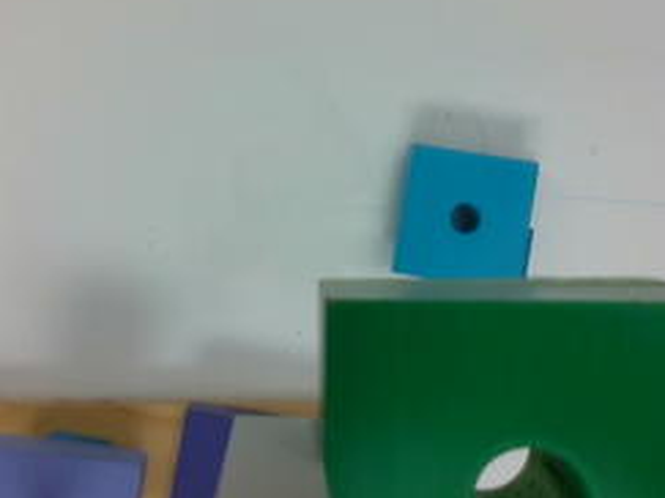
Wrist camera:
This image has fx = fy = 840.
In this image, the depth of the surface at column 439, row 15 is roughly 465 mm.
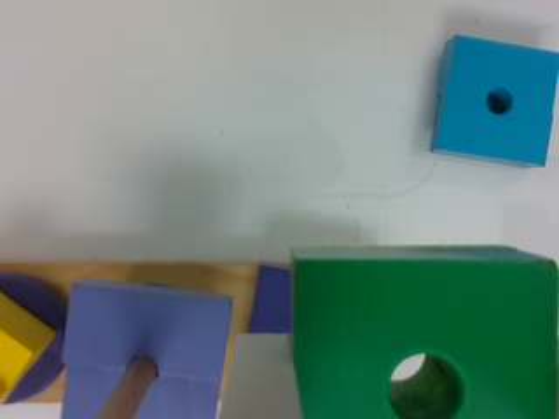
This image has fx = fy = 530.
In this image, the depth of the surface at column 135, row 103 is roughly 344 mm.
